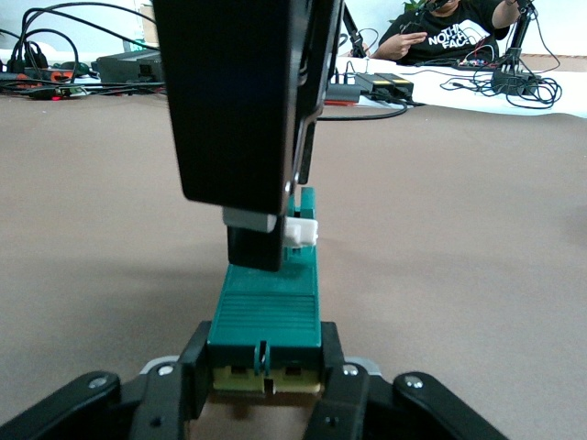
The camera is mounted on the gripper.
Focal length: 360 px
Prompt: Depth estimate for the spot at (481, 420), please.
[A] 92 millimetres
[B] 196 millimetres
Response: A

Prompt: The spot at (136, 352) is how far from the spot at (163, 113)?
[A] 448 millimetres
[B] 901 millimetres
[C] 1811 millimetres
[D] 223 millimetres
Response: A

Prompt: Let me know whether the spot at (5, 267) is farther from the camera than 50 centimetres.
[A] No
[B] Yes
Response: A

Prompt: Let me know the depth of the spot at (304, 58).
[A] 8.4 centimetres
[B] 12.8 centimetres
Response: B

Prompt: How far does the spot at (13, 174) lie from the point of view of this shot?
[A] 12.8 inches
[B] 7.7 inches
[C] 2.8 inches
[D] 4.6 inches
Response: A

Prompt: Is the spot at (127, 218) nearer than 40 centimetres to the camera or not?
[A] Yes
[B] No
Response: A

